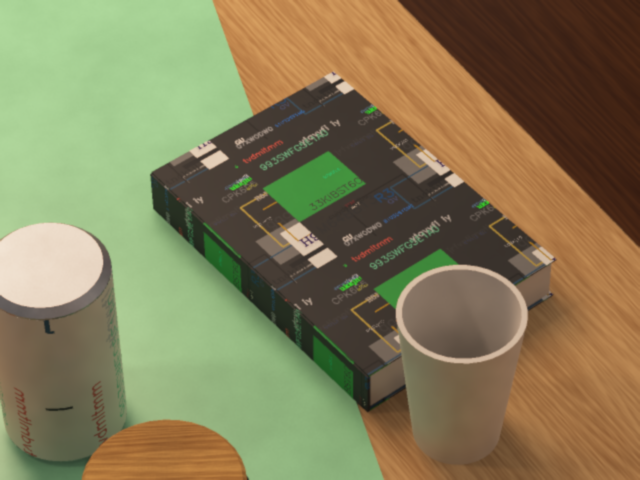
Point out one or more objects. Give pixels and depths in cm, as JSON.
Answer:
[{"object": "can", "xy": [59, 343], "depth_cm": 123.0}]

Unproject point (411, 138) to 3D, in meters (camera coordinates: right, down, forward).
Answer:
(0.053, -0.059, 1.426)

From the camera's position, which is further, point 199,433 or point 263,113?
point 263,113

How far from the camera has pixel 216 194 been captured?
1.396 m

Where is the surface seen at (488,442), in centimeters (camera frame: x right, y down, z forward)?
(8.9, 10.7, 129.4)

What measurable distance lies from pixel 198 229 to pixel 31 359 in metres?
0.183

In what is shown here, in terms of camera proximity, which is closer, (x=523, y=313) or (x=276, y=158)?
(x=523, y=313)

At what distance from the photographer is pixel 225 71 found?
4.957 ft

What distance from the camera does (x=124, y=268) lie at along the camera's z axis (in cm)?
139.9

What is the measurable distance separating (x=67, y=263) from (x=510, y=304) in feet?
0.747

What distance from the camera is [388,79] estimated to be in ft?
4.941

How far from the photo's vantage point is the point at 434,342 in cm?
129.8

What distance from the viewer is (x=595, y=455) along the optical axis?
51.32 inches

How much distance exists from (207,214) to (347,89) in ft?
0.424

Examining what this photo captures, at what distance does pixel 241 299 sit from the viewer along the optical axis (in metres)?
1.381

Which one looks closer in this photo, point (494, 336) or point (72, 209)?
point (494, 336)

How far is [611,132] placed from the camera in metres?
2.577

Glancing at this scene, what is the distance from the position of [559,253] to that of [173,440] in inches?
12.58
